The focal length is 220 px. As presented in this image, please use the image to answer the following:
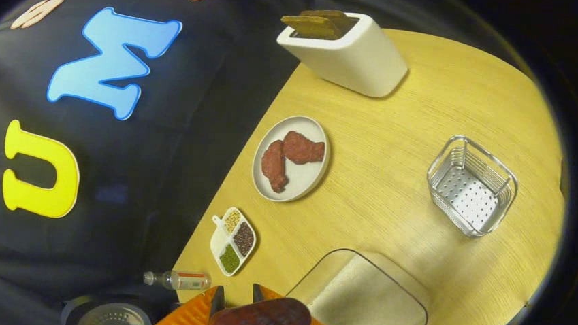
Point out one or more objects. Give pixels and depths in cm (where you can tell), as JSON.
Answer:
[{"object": "clear perforated basket", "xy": [472, 184]}, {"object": "wooden table", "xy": [393, 125], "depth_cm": 35.4}, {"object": "white chopstick holder", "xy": [346, 50], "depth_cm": 26.2}, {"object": "rice container", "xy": [359, 295]}, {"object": "cooker lid", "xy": [104, 322]}, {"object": "small bottle", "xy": [179, 280], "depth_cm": 44.4}]

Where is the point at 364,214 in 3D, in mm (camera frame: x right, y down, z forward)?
(127, 89, 334)

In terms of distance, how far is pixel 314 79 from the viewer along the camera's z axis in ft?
1.746

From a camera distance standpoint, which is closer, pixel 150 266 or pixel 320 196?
pixel 320 196

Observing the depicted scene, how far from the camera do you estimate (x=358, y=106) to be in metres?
0.419

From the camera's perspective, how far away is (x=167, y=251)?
66.4 cm

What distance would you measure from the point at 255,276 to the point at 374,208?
31.2cm

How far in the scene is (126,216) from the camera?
0.555 metres

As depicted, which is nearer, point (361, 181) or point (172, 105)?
point (361, 181)

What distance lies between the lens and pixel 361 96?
41.7 cm

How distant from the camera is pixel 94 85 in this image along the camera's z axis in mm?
381

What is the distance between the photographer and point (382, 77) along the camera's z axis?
0.307m

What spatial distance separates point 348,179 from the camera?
0.380 meters

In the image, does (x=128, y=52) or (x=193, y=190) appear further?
(x=193, y=190)

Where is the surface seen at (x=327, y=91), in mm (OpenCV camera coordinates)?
(99, -192, 489)

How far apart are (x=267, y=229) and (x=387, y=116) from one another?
1.201ft

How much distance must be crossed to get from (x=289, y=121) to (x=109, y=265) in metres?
0.839

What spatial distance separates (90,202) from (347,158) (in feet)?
2.464
